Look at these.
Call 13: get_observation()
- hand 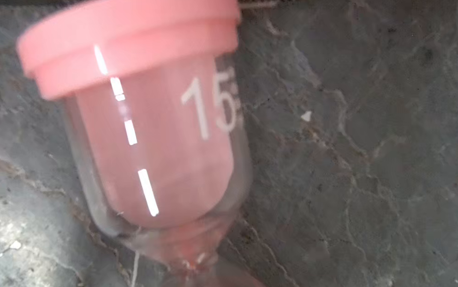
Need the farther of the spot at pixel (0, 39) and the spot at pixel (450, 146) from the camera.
The spot at pixel (450, 146)

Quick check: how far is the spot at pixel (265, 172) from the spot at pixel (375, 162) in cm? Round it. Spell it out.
Four centimetres

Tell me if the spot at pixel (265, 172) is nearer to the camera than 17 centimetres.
Yes

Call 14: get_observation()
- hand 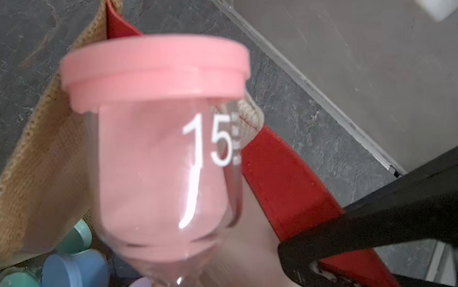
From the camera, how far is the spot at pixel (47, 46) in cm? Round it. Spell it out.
Thirty-six centimetres

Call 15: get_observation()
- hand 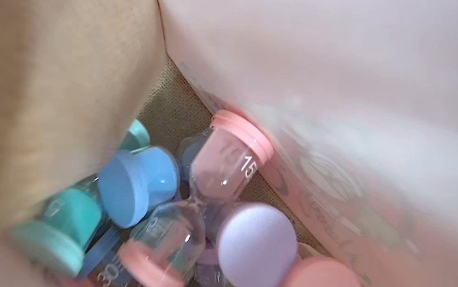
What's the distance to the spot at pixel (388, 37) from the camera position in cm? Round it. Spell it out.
Seven centimetres

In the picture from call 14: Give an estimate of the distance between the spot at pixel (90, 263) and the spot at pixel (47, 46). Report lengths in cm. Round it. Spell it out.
Twenty-seven centimetres

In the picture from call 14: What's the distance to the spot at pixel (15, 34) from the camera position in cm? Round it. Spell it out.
Thirty-six centimetres

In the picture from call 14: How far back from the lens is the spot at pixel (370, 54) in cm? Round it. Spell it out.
Forty-nine centimetres

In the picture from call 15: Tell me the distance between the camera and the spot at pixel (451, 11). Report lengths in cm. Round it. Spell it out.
Six centimetres

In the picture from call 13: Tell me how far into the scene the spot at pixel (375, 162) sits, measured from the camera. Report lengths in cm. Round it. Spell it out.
Eleven centimetres

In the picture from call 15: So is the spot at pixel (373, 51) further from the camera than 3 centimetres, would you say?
Yes

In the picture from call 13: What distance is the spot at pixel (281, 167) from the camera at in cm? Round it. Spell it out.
Ten centimetres

